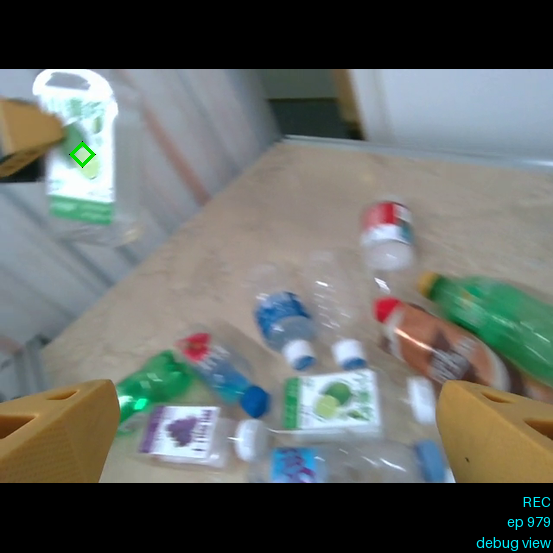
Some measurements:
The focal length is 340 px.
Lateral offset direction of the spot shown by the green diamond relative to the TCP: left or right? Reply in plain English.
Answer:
Easy: left.
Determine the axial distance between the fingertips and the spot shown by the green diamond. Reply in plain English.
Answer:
18.8 centimetres in the pointing direction.
